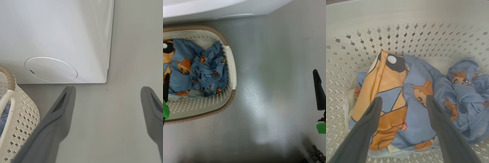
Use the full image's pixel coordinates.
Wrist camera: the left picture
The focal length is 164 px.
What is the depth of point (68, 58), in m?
0.296
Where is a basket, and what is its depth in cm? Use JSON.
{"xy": [22, 107], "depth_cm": 29.0}
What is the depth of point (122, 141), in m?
0.339
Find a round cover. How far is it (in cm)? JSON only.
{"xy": [50, 69], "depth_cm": 33.0}
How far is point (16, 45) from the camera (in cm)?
27.9
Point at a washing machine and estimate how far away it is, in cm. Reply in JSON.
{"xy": [22, 10], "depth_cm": 22.0}
